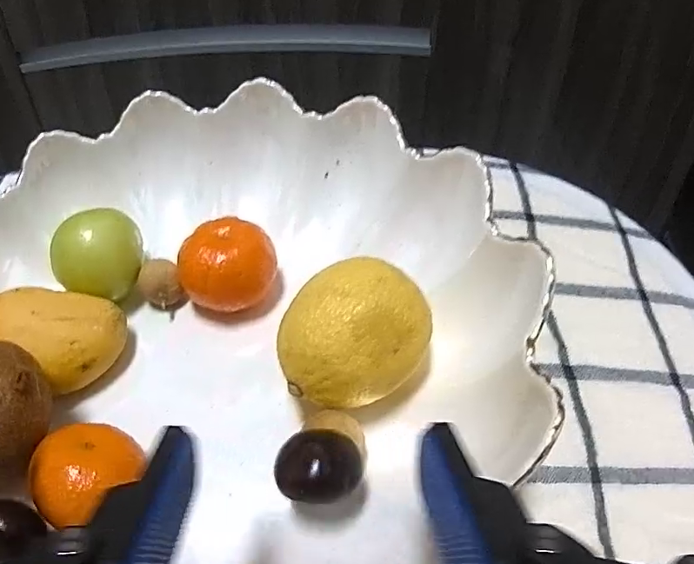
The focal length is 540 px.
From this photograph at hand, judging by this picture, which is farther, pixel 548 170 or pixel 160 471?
pixel 548 170

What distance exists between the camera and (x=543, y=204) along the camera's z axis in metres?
0.32

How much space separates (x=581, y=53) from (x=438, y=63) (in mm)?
189

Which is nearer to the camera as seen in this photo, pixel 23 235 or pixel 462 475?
pixel 462 475

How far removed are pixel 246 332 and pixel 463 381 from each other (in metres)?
0.10

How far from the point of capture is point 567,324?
0.26 m

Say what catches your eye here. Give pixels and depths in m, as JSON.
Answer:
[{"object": "lemon", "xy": [353, 331], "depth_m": 0.188}]

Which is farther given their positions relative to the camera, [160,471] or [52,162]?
[52,162]

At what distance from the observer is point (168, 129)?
276 mm

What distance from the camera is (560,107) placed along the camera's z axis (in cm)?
66.4

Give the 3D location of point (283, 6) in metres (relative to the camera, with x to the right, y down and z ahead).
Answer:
(-0.073, -0.339, 0.595)

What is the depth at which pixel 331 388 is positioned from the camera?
0.19 m

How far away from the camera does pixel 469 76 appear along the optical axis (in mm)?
646

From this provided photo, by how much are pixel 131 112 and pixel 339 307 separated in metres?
0.17

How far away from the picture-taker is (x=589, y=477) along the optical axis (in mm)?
206

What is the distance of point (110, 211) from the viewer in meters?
0.24

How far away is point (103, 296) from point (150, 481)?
165mm

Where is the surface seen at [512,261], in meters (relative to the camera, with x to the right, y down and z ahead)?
(0.064, -0.008, 0.200)
